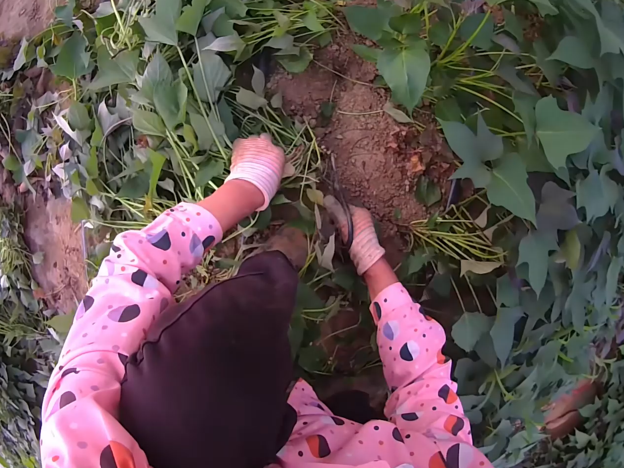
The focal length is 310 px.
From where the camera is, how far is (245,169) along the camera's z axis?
444 mm

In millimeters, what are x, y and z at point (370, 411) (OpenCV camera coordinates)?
(135, 356, 541)

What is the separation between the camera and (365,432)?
253 millimetres

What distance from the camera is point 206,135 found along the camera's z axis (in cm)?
45.2

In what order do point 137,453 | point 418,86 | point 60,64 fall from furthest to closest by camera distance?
point 60,64 → point 418,86 → point 137,453

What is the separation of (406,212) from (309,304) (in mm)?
252

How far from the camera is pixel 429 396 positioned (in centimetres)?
34.7

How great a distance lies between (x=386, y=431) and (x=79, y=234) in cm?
85.3

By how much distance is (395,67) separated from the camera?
0.966 ft

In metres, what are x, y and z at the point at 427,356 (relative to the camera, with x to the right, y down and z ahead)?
(0.175, 0.173, 0.397)

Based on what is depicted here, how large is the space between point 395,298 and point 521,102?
331mm

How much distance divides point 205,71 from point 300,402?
0.573m

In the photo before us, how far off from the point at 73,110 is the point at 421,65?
2.043 feet

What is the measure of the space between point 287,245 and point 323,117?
0.831 feet

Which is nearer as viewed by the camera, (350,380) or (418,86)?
(418,86)

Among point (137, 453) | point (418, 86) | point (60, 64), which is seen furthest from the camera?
point (60, 64)

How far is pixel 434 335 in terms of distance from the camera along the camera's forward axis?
1.373 feet

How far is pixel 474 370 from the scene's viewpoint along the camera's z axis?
48.5 cm

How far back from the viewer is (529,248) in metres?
0.307

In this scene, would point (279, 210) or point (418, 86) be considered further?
point (279, 210)

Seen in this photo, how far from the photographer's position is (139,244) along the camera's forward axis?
314mm

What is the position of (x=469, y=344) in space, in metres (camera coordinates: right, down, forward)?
(0.260, 0.169, 0.418)

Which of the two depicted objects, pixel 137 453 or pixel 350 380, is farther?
pixel 350 380
